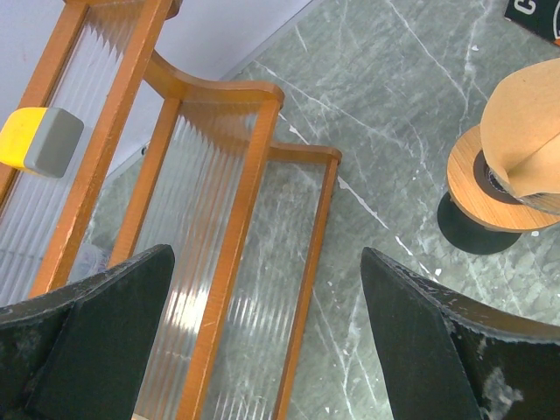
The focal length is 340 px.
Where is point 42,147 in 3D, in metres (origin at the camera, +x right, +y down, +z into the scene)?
(-0.147, -0.040, 0.211)

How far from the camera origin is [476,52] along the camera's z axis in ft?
1.531

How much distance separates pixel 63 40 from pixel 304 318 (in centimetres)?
35.9

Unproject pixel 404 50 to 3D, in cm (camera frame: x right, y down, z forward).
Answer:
(18.6, -24.0, 50.3)

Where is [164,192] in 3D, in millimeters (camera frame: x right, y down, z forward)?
(-124, -22, 372)

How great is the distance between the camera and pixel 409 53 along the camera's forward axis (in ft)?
1.638

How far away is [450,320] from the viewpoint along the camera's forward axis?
76 mm

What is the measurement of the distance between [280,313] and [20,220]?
0.999ft

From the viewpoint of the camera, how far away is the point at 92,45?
26.4 cm

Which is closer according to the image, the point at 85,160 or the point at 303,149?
the point at 85,160

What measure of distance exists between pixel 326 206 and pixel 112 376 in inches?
14.20

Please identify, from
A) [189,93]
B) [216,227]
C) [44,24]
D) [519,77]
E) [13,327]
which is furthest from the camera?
[44,24]

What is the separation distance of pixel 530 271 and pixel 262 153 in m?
0.319

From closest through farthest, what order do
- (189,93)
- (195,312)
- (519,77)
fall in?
(519,77), (195,312), (189,93)

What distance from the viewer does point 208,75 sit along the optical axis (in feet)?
1.980

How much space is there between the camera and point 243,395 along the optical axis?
42.8cm

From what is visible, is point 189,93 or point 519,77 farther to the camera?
point 189,93

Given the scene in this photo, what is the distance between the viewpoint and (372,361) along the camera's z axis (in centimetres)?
39.5

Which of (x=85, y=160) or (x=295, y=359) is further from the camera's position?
(x=295, y=359)

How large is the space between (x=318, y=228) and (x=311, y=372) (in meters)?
0.174

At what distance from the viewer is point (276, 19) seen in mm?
598

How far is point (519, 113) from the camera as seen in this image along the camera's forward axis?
222 mm

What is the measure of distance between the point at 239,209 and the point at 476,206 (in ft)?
0.671
